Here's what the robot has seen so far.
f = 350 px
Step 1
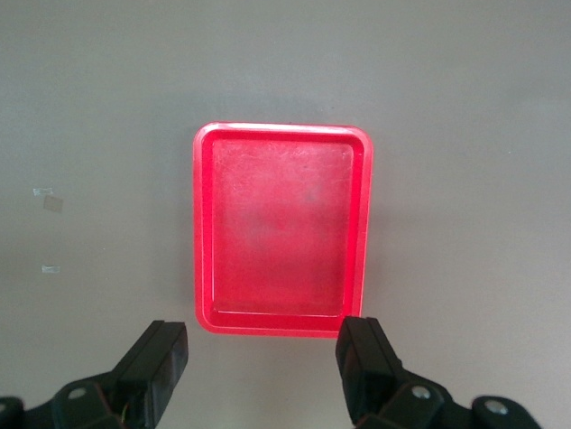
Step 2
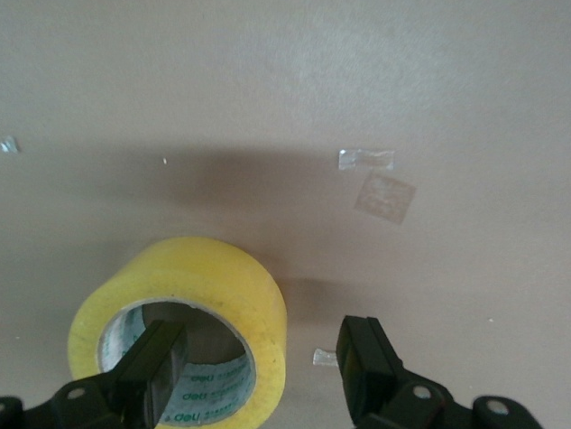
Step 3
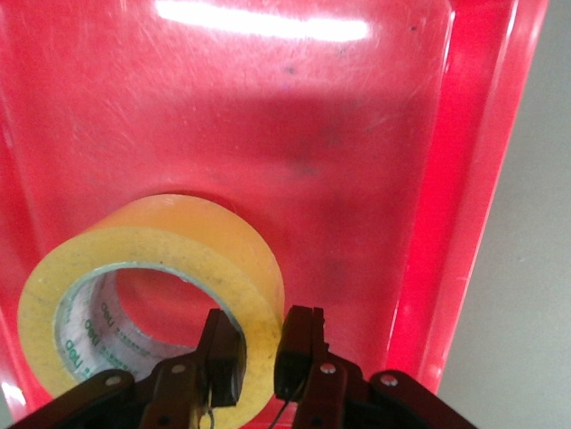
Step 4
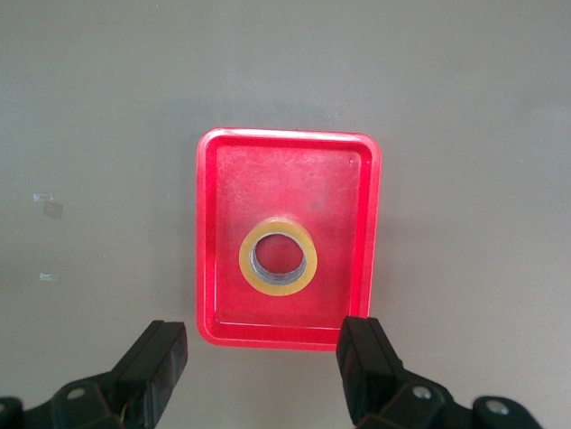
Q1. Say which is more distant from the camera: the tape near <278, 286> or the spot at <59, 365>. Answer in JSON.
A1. {"value": "spot at <59, 365>"}

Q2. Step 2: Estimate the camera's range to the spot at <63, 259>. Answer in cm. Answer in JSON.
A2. {"value_cm": 21.5}

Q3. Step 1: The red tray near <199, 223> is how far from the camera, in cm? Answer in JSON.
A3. {"value_cm": 53.9}

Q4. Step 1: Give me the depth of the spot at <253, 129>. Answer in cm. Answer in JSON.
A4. {"value_cm": 52.1}

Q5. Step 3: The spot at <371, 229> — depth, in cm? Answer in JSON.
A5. {"value_cm": 19.9}

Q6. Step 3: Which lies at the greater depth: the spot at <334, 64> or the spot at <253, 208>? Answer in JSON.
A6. {"value": "spot at <253, 208>"}

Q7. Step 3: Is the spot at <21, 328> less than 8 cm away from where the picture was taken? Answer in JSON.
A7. {"value": false}

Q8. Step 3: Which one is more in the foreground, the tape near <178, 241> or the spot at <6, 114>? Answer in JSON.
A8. {"value": "tape near <178, 241>"}

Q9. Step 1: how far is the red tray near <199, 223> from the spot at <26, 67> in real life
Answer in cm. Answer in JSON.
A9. {"value_cm": 35.7}

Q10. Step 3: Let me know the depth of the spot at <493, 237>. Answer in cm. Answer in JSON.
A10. {"value_cm": 20.3}

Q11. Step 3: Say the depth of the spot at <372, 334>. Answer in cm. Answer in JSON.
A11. {"value_cm": 22.7}

